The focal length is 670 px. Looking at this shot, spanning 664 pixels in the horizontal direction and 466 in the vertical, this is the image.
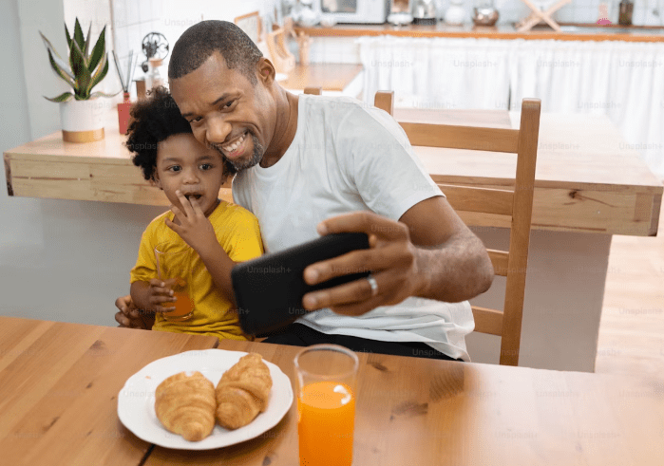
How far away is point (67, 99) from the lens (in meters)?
1.88

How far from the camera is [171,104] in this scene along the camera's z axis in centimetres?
137

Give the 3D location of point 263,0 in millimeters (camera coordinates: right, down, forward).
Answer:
(-383, -1302, 3721)

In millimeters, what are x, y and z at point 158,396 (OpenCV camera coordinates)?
(-219, 205, 836)

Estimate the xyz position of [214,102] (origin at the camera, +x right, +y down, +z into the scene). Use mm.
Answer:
(-207, -231, 1171)

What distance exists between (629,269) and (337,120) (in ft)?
7.34

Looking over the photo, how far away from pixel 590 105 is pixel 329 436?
367 cm

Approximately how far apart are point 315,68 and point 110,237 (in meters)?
2.11

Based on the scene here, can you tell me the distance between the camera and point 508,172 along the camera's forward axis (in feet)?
5.43

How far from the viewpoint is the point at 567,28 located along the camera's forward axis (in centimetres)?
416

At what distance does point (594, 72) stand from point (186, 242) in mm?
3309

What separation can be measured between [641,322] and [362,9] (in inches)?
102

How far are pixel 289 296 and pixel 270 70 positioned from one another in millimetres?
634

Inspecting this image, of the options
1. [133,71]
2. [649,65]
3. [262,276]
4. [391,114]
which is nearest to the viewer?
[262,276]

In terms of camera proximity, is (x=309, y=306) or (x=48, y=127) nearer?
(x=309, y=306)

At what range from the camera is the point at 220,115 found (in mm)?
1196

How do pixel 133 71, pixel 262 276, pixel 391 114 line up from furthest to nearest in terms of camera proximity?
1. pixel 133 71
2. pixel 391 114
3. pixel 262 276

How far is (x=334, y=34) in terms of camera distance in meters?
4.09

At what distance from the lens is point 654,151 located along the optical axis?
4062 millimetres

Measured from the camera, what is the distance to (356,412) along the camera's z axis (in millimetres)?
871

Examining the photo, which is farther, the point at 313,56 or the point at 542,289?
the point at 313,56

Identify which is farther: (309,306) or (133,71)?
(133,71)

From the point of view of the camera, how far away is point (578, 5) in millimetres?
4340
